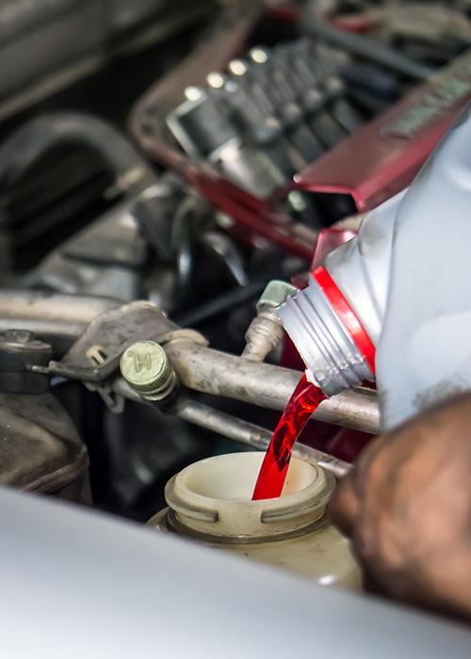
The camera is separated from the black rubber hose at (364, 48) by 37.9 inches.
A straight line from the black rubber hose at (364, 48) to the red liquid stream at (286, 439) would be 21.2 inches long.
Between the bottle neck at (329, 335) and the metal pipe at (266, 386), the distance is 2.8 inches.
